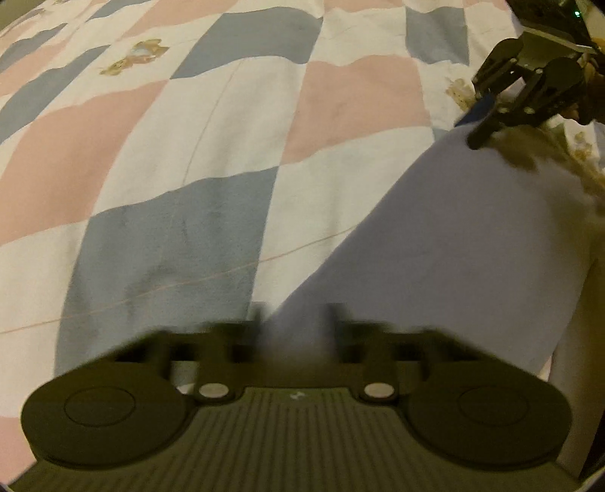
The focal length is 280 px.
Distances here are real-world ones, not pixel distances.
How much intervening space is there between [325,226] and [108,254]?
0.470 ft

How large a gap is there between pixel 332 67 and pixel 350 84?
1.29 inches

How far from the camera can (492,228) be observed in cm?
18.6

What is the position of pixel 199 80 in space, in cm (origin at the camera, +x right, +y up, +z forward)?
(-9.0, 14.7, 21.4)

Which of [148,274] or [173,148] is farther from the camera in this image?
[173,148]

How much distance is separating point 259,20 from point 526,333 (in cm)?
42.8

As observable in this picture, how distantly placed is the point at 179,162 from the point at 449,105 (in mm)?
264

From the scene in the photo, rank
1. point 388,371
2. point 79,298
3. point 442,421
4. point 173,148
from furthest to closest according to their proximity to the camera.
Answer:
1. point 173,148
2. point 79,298
3. point 388,371
4. point 442,421

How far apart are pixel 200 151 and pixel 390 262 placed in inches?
6.00

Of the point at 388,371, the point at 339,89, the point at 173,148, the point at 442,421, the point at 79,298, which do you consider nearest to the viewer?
the point at 442,421

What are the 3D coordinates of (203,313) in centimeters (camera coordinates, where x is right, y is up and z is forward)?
(-5.4, -4.1, 15.1)

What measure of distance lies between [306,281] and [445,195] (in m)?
0.12

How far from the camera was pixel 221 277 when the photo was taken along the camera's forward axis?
16.0 cm

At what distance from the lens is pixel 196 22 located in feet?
0.83

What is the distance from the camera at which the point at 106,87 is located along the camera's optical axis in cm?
19.8

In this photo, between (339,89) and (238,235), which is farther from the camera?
(339,89)

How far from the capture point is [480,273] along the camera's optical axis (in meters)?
0.17

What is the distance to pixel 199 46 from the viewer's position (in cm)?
23.5

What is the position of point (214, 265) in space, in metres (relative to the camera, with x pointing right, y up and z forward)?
(-0.050, -0.014, 0.162)

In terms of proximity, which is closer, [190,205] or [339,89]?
[190,205]

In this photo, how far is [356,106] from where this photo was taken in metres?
0.23

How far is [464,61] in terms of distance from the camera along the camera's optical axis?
30.6 centimetres

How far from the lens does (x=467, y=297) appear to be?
163 mm
